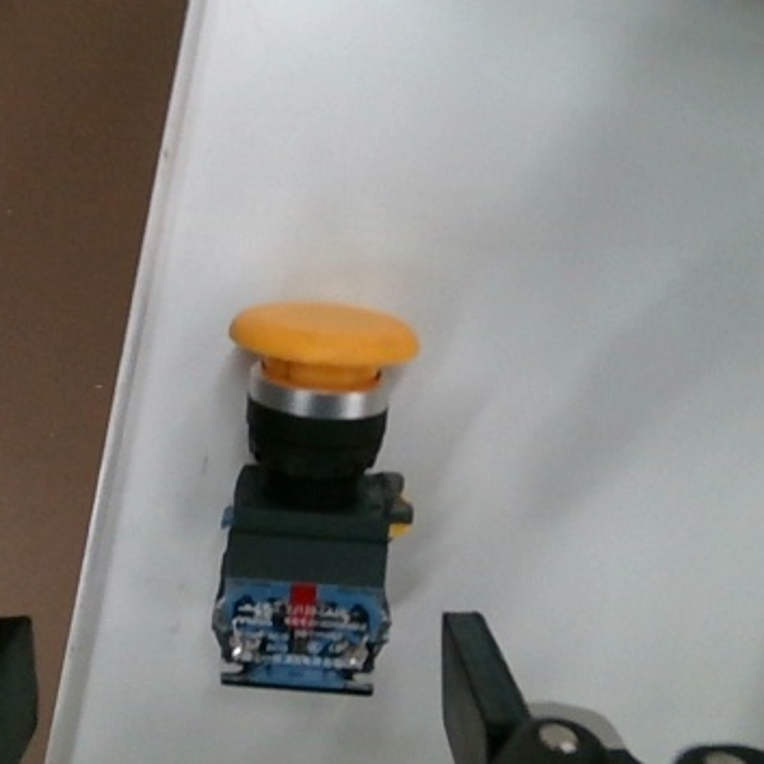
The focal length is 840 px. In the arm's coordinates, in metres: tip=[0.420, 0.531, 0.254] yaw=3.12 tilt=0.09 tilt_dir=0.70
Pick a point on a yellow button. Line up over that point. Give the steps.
Yellow button: at (317, 485)
Going straight down, the gripper lands at: (252, 577)
Gap right in the image ≈ 0.014 m
Gap up in the image ≈ 0.017 m
Image right, in the arm's axes = (cos(yaw), sin(yaw)) = (cos(3.12), sin(3.12)) = (-1.000, 0.022)
Image up, in the arm's axes = (-sin(yaw), cos(yaw)) = (-0.022, -1.000)
Move = gap right * image right + gap up * image up = 0.014 * (-1.000, 0.022) + 0.017 * (-0.022, -1.000) = (-0.014, -0.017) m
New position = tip + move = (0.420, 0.531) + (-0.014, -0.017) = (0.406, 0.514) m
Length of the move = sqrt((-0.014)^2 + (-0.017)^2) = 0.022 m
Already lined up (within 0.02 m)? 0.022 >= 0.02, so no
